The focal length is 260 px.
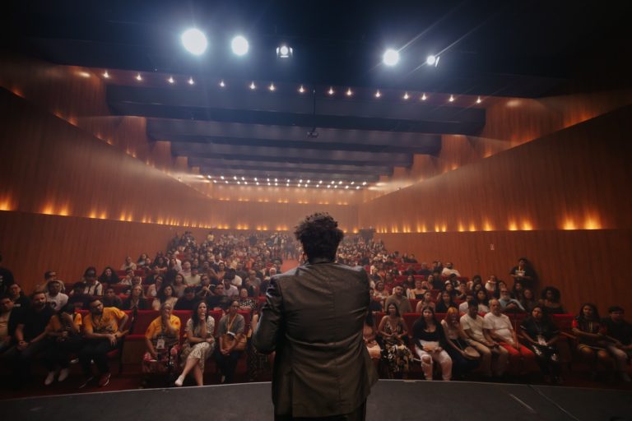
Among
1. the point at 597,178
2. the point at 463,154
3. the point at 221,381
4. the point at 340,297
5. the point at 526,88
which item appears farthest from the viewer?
the point at 463,154

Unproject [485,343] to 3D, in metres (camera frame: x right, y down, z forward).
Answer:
(2.56, 2.00, 3.88)

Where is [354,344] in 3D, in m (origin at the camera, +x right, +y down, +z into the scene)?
(0.18, 0.62, 1.18)

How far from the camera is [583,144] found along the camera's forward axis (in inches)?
215

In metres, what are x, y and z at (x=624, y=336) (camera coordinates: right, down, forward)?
(4.76, 1.95, 3.97)

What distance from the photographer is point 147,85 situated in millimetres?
8047

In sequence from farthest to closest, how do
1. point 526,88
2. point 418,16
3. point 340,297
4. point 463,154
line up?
point 463,154, point 526,88, point 418,16, point 340,297

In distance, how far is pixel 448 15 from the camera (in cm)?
424

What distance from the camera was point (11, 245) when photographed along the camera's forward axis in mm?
5113

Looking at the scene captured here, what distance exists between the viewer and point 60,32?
454cm

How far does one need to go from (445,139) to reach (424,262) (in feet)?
17.9

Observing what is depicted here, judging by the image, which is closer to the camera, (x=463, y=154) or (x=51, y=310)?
(x=51, y=310)

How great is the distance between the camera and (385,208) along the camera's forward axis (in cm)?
1716

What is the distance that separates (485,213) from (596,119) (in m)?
3.73

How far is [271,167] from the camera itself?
15758 mm

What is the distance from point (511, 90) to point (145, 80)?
1013 cm

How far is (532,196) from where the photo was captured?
666cm

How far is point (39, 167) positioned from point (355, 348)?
8.19 m

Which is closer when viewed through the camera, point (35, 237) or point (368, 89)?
point (35, 237)

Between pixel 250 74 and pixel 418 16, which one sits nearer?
pixel 418 16

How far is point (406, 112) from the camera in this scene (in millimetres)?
8297

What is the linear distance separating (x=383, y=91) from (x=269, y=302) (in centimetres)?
799

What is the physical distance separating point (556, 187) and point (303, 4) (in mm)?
6754
